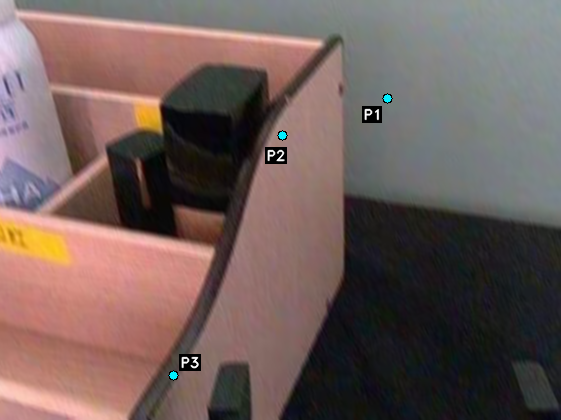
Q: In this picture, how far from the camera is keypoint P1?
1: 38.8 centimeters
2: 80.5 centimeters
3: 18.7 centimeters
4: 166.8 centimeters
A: 1
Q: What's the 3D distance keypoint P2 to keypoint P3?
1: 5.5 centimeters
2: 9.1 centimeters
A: 2
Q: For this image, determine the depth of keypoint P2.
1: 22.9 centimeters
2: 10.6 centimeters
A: 1
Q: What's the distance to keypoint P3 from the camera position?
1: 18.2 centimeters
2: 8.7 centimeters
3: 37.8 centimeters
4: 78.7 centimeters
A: 1
